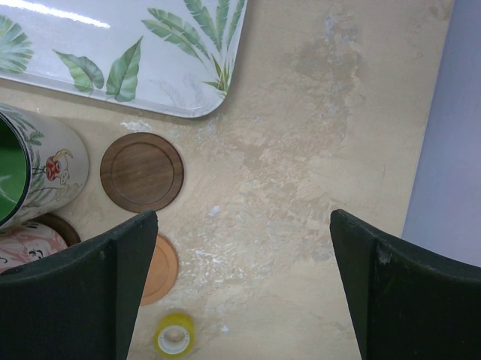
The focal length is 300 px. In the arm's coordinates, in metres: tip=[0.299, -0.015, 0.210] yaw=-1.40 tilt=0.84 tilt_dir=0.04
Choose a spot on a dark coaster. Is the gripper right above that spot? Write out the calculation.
Dark coaster: at (140, 166)
Where the gripper would land: (222, 186)
Offset right in the image ≈ -0.090 m
Offset up in the image ≈ 0.024 m
Image right, in the arm's axes = (cos(yaw), sin(yaw)) = (cos(-1.40), sin(-1.40)) = (0.170, -0.985)
Image up, in the arm's axes = (-sin(yaw), cos(yaw)) = (0.985, 0.170)
Move = offset right × image right + offset up × image up = -0.090 × (0.170, -0.985) + 0.024 × (0.985, 0.170) = (0.008, 0.093) m
New position = tip + move = (0.299, -0.015) + (0.008, 0.093) = (0.307, 0.078) m
Distance to move = √(0.008² + 0.093²) = 0.093 m
Lined up (within 0.02 m)? 0.093 ≥ 0.02, so no
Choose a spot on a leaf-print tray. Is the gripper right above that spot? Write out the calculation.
Leaf-print tray: at (155, 55)
Where the gripper would land: (222, 186)
Offset right in the image ≈ -0.071 m
Offset up in the image ≈ 0.144 m
Image right, in the arm's axes = (cos(yaw), sin(yaw)) = (cos(-1.40), sin(-1.40)) = (0.170, -0.985)
Image up, in the arm's axes = (-sin(yaw), cos(yaw)) = (0.985, 0.170)
Move = offset right × image right + offset up × image up = -0.071 × (0.170, -0.985) + 0.144 × (0.985, 0.170) = (0.130, 0.094) m
New position = tip + move = (0.299, -0.015) + (0.130, 0.094) = (0.429, 0.079) m
Distance to move = √(0.130² + 0.094²) = 0.160 m
Lined up (within 0.02 m)? 0.160 ≥ 0.02, so no
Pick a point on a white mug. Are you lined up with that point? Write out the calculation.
White mug: at (43, 174)
Where the gripper would land: (222, 186)
Offset right in the image ≈ -0.145 m
Offset up in the image ≈ 0.019 m
Image right, in the arm's axes = (cos(yaw), sin(yaw)) = (cos(-1.40), sin(-1.40)) = (0.170, -0.985)
Image up, in the arm's axes = (-sin(yaw), cos(yaw)) = (0.985, 0.170)
Move = offset right × image right + offset up × image up = -0.145 × (0.170, -0.985) + 0.019 × (0.985, 0.170) = (-0.006, 0.146) m
New position = tip + move = (0.299, -0.015) + (-0.006, 0.146) = (0.293, 0.131) m
Distance to move = √((-0.006)² + 0.146²) = 0.146 m
Lined up (within 0.02 m)? 0.146 ≥ 0.02, so no
